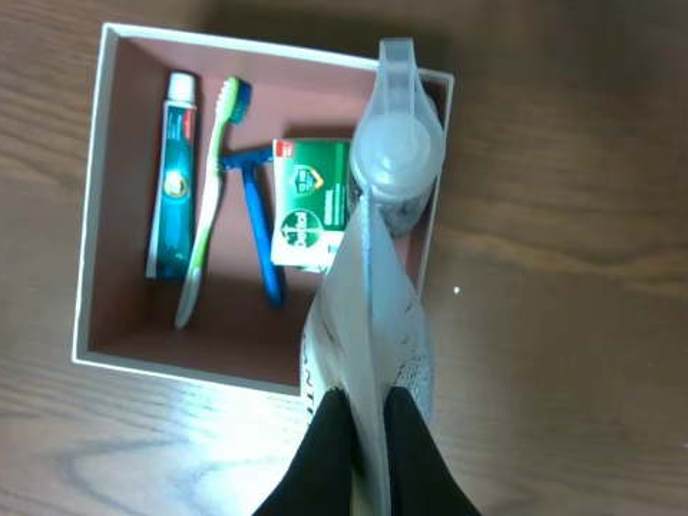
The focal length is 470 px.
Query: the depth at point (95, 386)? Tell me briefly.
Result: The depth at point (95, 386) is 374 mm.
Query: how far point (17, 389) from point (208, 370)
Tell me briefly.
Result: As the crow flies, point (17, 389) to point (208, 370) is 207 mm.
Query: ok so point (208, 370) and point (555, 25), which one is further away from the camera in this shot
Answer in a sentence.
Result: As for point (208, 370) and point (555, 25), the farther away is point (555, 25).
Query: How far away from the viewer does point (39, 89) sit? Tell me briefly.
Result: Point (39, 89) lies at roughly 351 mm from the camera.
